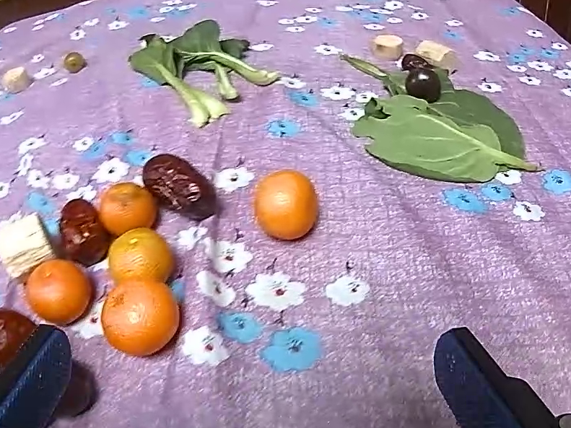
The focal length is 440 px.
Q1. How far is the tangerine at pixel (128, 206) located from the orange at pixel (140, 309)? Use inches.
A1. around 3.1 in

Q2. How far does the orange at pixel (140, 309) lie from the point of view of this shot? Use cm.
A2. around 17.6 cm

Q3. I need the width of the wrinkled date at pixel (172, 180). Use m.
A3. around 0.027 m

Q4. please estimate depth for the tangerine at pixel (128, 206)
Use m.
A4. around 0.238 m

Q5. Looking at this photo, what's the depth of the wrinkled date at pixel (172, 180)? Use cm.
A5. around 24.6 cm

